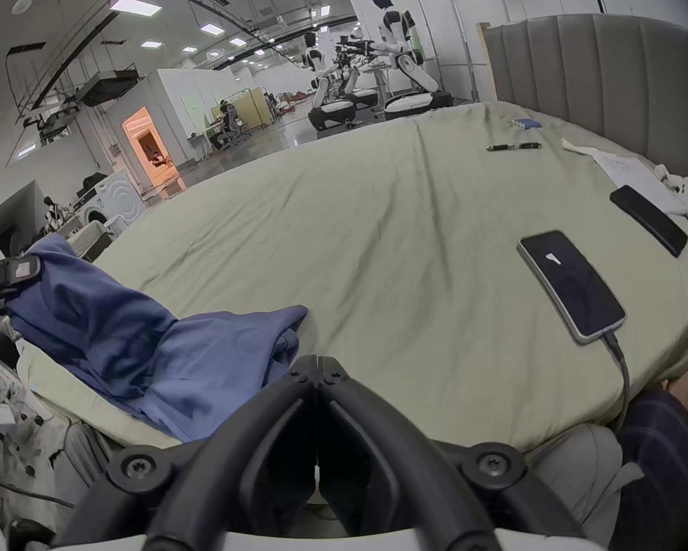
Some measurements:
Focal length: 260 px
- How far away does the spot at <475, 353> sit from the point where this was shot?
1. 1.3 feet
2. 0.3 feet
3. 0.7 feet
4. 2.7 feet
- 3.
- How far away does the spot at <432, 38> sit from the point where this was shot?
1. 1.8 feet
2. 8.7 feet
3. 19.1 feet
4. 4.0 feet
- 2.
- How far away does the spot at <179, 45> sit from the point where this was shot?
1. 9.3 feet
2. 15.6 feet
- 2.
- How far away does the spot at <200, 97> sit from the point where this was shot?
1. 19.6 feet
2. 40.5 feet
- 1.
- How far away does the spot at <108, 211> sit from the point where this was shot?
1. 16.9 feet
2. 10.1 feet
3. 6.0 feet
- 3.
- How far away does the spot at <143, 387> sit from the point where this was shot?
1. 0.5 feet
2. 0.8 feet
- 2.
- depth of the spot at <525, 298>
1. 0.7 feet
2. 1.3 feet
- 1.
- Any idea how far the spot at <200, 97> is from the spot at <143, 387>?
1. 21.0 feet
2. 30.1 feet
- 2.
